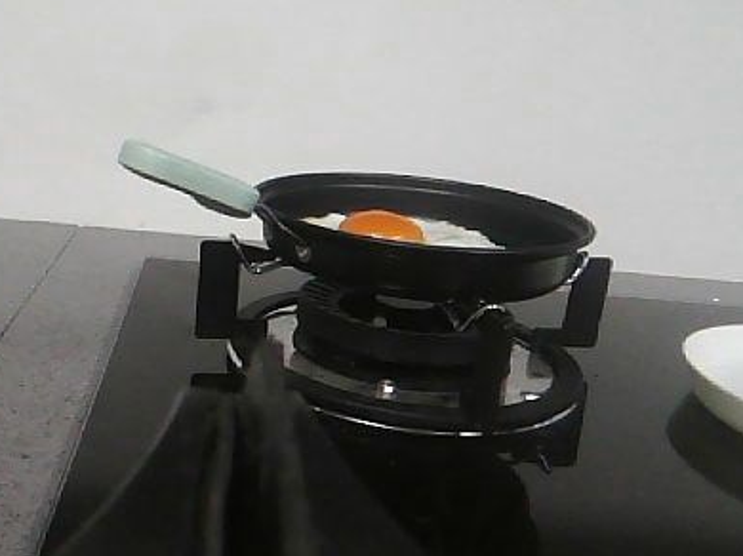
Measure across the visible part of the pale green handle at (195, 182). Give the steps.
Actual span ≈ 6.4 cm
Edges: (119, 152), (257, 207)
Apparent span = √((257 - 119)² + (207 - 152)²) = 149 px
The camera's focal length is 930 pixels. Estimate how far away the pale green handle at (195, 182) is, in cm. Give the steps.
Depth = focal length × actual span / apparent span = 930 × 6.4 / 149 = 39.9 cm
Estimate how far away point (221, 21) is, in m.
0.708
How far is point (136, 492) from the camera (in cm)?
9.5
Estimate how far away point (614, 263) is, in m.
0.766
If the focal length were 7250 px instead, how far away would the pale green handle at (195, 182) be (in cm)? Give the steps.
Depth = focal length × actual span / apparent span = 7250 × 6.4 / 149 = 311.4 cm
